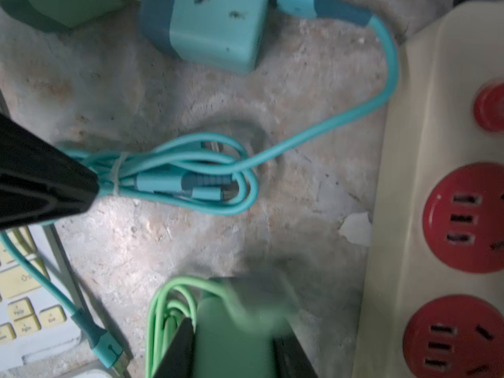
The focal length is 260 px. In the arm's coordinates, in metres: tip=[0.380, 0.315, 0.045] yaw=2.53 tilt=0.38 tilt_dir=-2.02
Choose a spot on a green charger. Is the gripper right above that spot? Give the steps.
Green charger: at (232, 368)
Going straight down, the gripper lands at: (229, 335)
Offset right in the picture ≈ 0.002 m
Offset up in the picture ≈ 0.004 m
Picture right, in the arm's axes = (cos(yaw), sin(yaw)) = (cos(2.53), sin(2.53)) = (-0.819, 0.574)
Picture up, in the arm's axes = (-sin(yaw), cos(yaw)) = (-0.574, -0.819)
Move = offset right × picture right + offset up × picture up = 0.002 × (-0.819, 0.574) + 0.004 × (-0.574, -0.819) = (-0.004, -0.002) m
Goal = tip + move = (0.380, 0.315) + (-0.004, -0.002) = (0.376, 0.313) m
Length of the move = √((-0.004)² + (-0.002)²) = 0.004 m
Lined up (within 0.02 m)? 0.004 < 0.02, so yes
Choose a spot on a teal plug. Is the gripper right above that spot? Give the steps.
Teal plug: at (105, 349)
Going straight down, the gripper lands at: (229, 335)
Offset right in the picture ≈ -0.068 m
Offset up in the picture ≈ -0.034 m
Picture right, in the arm's axes = (cos(yaw), sin(yaw)) = (cos(2.53), sin(2.53)) = (-0.819, 0.574)
Picture up, in the arm's axes = (-sin(yaw), cos(yaw)) = (-0.574, -0.819)
Move = offset right × picture right + offset up × picture up = -0.068 × (-0.819, 0.574) + (-0.034) × (-0.574, -0.819) = (0.075, -0.011) m
Goal = tip + move = (0.380, 0.315) + (0.075, -0.011) = (0.455, 0.304) m
Length of the move = √(0.075² + (-0.011)²) = 0.076 m
Lined up (within 0.02 m)? 0.076 ≥ 0.02, so no
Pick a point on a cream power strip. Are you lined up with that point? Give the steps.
Cream power strip: at (481, 54)
Going straight down, the gripper lands at: (229, 335)
Offset right in the picture ≈ 0.083 m
Offset up in the picture ≈ 0.091 m
Picture right, in the arm's axes = (cos(yaw), sin(yaw)) = (cos(2.53), sin(2.53)) = (-0.819, 0.574)
Picture up, in the arm's axes = (-sin(yaw), cos(yaw)) = (-0.574, -0.819)
Move = offset right × picture right + offset up × picture up = 0.083 × (-0.819, 0.574) + 0.091 × (-0.574, -0.819) = (-0.120, -0.027) m
Goal = tip + move = (0.380, 0.315) + (-0.120, -0.027) = (0.260, 0.288) m
Length of the move = √((-0.120)² + (-0.027)²) = 0.123 m
Lined up (within 0.02 m)? 0.123 ≥ 0.02, so no
